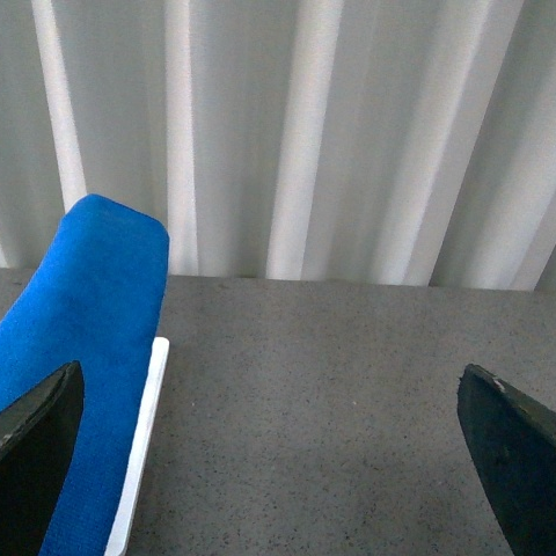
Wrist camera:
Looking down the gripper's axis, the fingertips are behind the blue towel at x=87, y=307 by 206mm.
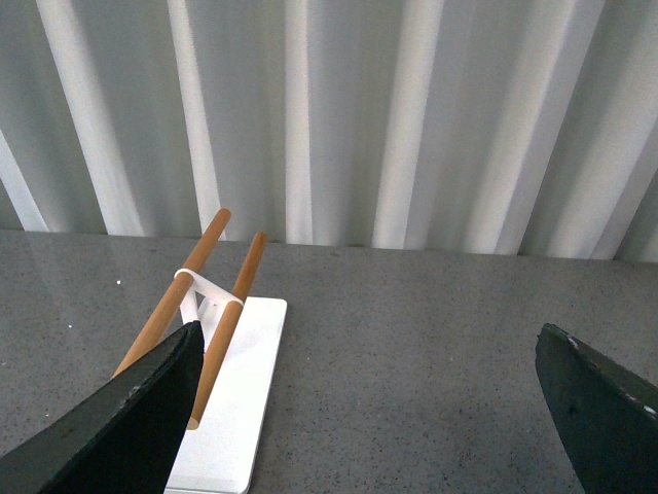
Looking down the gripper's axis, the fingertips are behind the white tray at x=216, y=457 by 145mm.
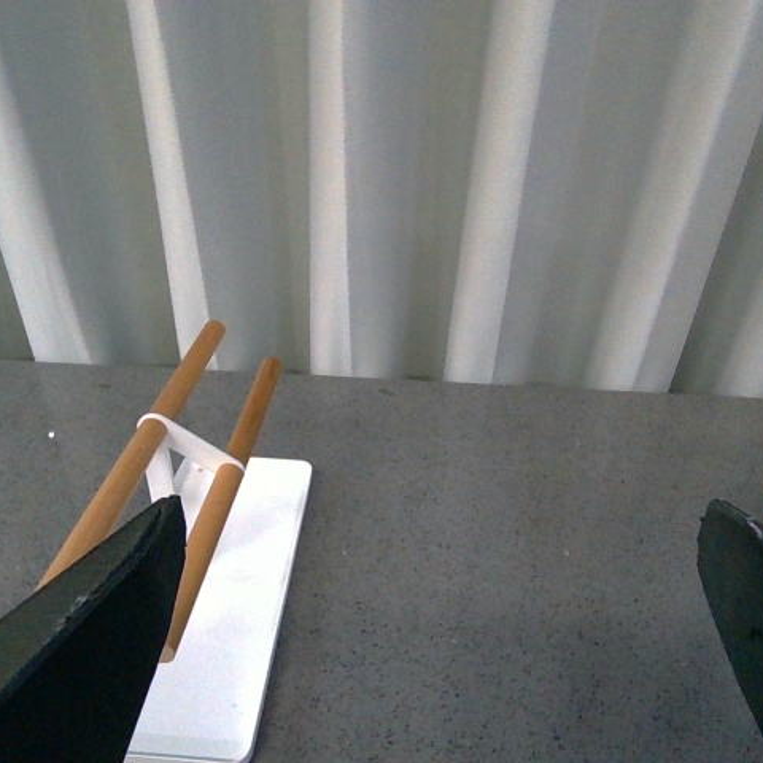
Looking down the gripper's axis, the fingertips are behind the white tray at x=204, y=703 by 146mm.
